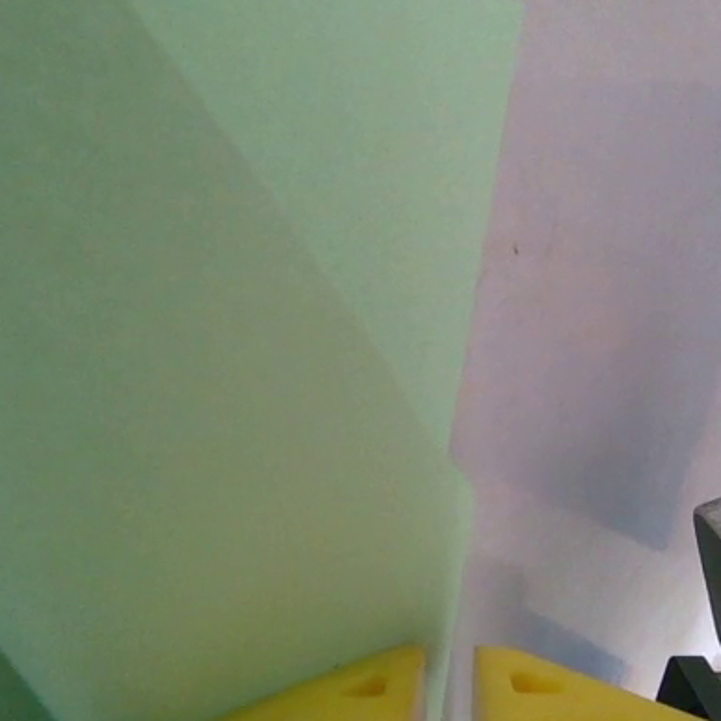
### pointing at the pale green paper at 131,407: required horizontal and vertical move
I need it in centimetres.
2.8 left; 4.5 up

